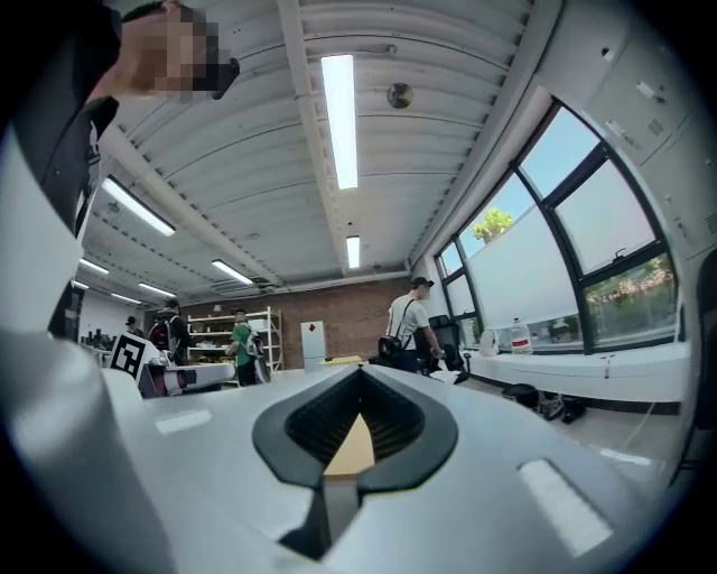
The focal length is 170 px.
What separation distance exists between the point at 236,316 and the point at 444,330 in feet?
9.740

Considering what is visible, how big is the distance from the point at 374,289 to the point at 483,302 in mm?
2701

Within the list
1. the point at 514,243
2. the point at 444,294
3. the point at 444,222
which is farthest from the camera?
the point at 444,294

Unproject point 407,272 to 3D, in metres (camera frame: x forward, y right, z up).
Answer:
(4.460, 1.173, 0.220)

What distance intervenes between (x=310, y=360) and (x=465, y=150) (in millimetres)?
4572

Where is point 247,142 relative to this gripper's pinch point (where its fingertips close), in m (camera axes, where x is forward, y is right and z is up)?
(1.067, -1.128, 1.399)

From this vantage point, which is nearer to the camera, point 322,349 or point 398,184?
point 398,184

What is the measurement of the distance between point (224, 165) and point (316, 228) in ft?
5.253

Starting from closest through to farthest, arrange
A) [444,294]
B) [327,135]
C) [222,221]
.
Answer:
[327,135]
[222,221]
[444,294]

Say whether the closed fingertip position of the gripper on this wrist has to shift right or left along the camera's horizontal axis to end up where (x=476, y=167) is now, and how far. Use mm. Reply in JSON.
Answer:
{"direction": "right", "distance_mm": 1381}

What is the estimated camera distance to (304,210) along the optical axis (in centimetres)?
225.5

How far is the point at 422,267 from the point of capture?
387.3 centimetres

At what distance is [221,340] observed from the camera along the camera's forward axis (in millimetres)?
3585

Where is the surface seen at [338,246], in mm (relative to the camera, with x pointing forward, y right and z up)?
(2987, -444, 632)

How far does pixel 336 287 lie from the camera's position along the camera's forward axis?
4.511 meters

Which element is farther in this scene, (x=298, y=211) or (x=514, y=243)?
(x=298, y=211)

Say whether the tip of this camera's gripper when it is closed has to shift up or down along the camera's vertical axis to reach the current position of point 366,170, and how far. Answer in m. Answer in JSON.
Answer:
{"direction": "up", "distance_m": 1.376}

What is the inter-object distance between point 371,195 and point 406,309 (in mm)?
1618

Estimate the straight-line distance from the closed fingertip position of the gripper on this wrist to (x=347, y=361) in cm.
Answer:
251.1

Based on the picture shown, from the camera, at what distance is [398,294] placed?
451.9 centimetres

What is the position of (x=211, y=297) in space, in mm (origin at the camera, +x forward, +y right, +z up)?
(4057, -4576, -496)

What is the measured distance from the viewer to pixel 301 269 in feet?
13.310

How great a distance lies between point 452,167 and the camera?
6.018ft

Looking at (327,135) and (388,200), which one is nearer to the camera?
(327,135)

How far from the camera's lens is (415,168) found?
1.844 m

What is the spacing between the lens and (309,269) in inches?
162.43

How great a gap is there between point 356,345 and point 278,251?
286.1 cm
